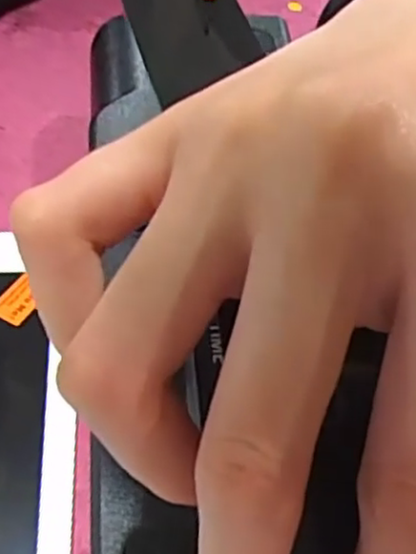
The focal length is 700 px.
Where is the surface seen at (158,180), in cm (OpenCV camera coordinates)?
(-0.8, -1.5, 11.3)

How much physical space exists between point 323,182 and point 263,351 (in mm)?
23

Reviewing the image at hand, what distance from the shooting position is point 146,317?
9.6 cm

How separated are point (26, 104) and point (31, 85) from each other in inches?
0.45

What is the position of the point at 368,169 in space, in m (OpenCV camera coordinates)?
(0.021, -0.014, 0.090)

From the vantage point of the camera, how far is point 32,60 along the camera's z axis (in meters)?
0.277

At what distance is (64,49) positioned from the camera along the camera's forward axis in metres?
0.282

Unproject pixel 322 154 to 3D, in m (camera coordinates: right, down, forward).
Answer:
(0.015, -0.016, 0.090)

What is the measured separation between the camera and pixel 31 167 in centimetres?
24.1

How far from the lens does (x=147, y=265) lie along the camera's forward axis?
3.93 inches

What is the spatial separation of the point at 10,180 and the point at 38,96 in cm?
4.4

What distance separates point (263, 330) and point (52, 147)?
0.584ft

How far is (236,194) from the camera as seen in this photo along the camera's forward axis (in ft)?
0.328

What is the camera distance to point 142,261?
100 millimetres

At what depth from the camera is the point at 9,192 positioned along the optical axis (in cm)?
23.3

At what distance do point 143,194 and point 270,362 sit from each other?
0.038m

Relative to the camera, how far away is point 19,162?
9.55 inches
